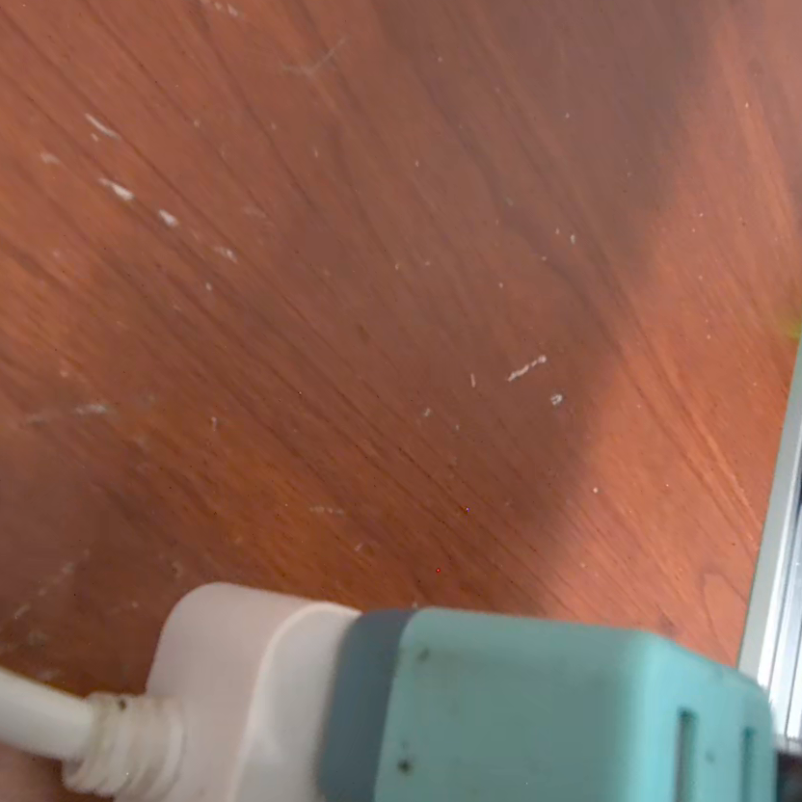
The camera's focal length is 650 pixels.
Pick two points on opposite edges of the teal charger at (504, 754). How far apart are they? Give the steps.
Real size ≈ 5.6 cm
Edges: (327, 726), (774, 797)
Size in pixels = √((774 - 327)² + (797 - 726)²) = 453 px
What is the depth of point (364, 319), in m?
0.133
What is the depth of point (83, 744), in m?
0.082
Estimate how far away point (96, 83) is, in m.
0.097
